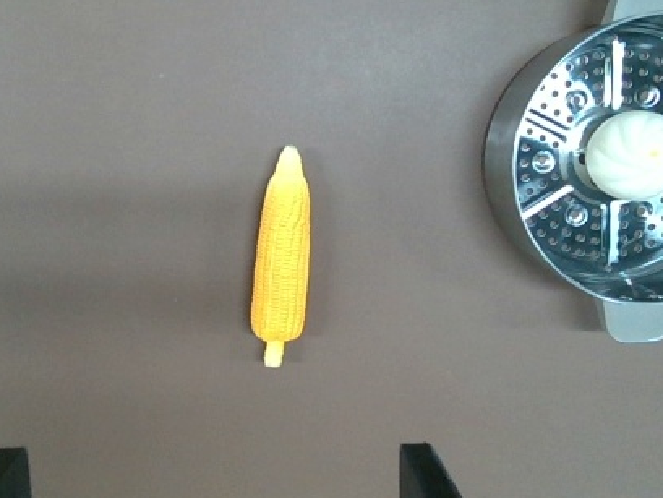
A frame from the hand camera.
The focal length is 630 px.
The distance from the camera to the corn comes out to 22 inches.
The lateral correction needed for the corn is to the right.
